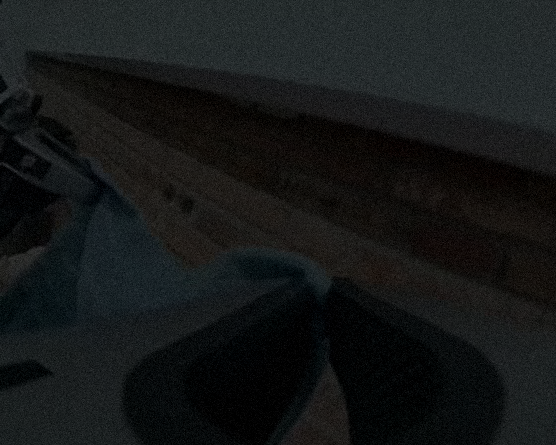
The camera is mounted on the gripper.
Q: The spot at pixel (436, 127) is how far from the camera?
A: 28.8 cm
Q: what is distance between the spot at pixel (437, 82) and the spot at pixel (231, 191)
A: 39.8 cm
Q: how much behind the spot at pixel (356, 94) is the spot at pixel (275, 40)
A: 8.6 cm
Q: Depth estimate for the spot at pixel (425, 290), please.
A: 34.8 cm
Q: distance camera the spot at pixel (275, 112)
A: 54.3 cm
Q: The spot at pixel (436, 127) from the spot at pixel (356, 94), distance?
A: 10.0 cm
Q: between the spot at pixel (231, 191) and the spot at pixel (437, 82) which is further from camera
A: The spot at pixel (231, 191)
